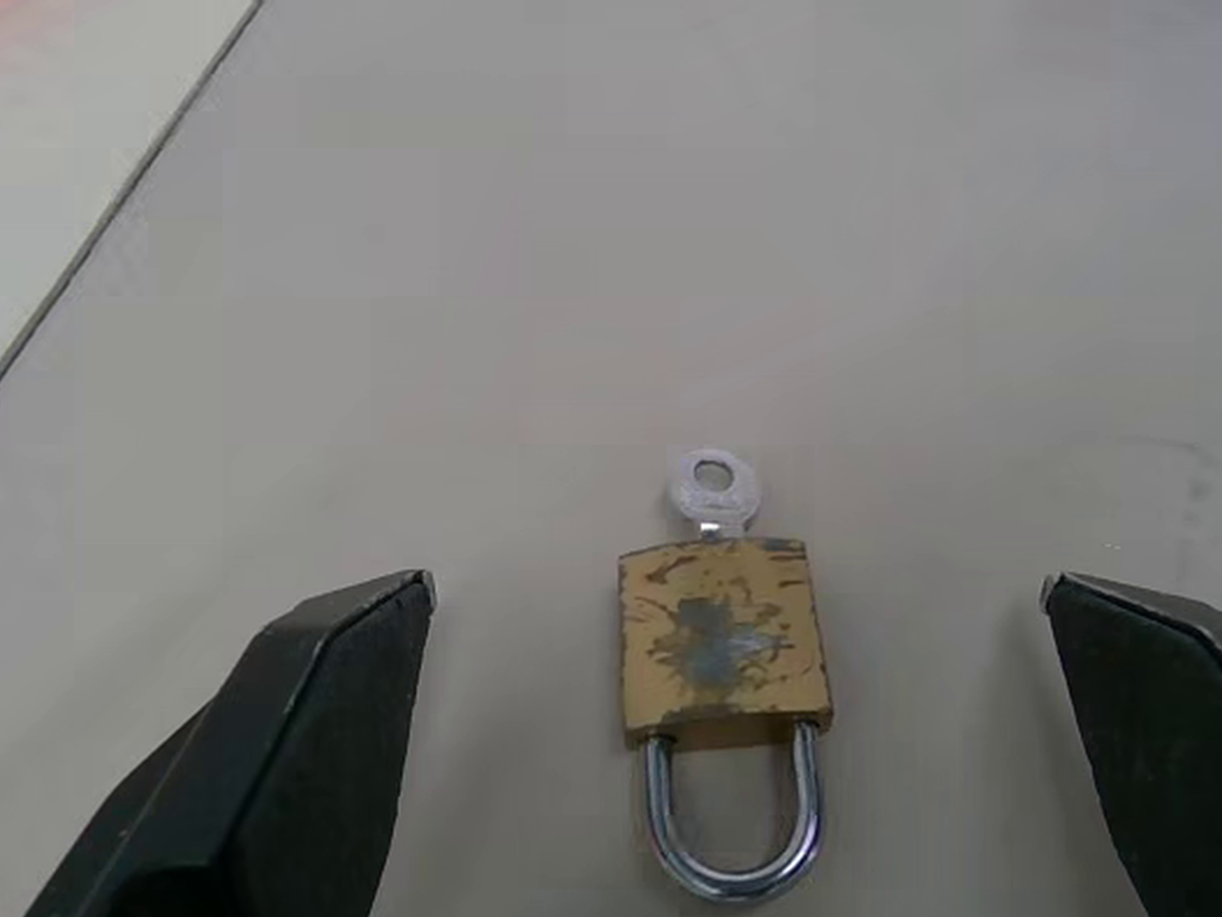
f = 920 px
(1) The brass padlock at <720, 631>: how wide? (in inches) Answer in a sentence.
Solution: For the brass padlock at <720, 631>, the width is 0.9 in.
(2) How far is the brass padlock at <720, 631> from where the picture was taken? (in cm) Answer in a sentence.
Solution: Measured from the camera, the brass padlock at <720, 631> is 10.2 cm away.
